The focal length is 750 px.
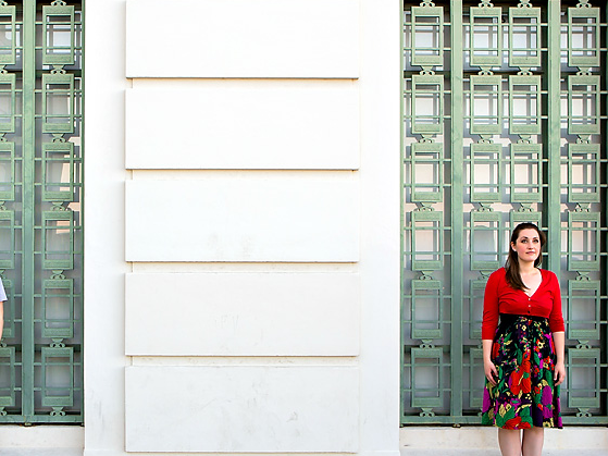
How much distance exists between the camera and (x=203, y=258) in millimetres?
5325

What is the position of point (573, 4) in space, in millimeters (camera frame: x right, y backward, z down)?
(2092, -5968, -1739)

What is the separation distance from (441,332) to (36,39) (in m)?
3.85

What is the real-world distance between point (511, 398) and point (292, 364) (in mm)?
1503

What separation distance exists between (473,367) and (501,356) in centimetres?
66

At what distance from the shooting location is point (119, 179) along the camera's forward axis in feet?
17.6

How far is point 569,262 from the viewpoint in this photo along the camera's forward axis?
19.4ft

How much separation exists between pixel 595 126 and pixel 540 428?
7.66ft

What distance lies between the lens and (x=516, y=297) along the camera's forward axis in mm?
5145

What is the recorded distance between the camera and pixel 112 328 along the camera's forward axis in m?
5.34

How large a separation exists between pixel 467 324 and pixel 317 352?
4.09ft

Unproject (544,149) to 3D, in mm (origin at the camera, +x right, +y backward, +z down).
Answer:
(1853, -5944, -609)

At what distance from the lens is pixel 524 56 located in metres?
5.91

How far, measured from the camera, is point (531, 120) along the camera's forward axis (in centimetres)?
592

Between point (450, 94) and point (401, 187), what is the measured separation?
32.7 inches

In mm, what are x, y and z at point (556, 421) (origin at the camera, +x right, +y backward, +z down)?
(1685, -5201, 1298)

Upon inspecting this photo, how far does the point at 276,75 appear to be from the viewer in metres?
5.33

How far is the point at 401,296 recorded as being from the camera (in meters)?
5.79
